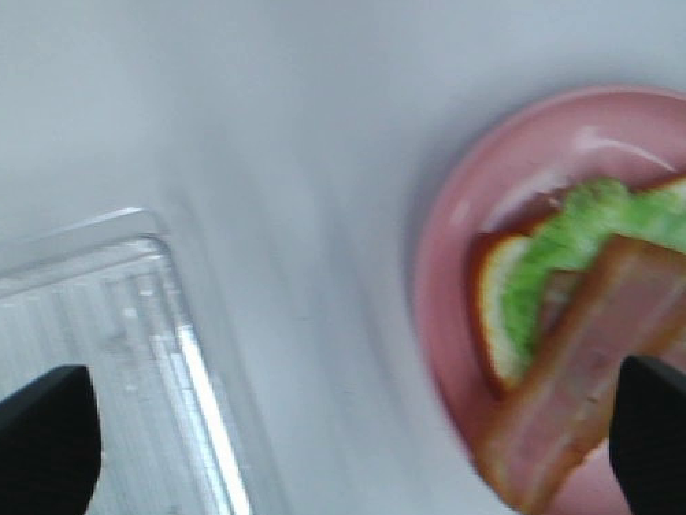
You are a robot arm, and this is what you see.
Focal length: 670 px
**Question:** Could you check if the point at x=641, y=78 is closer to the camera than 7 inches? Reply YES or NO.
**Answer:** NO

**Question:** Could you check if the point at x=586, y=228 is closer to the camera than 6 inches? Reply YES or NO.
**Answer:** NO

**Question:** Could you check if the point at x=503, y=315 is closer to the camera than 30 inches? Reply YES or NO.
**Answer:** YES

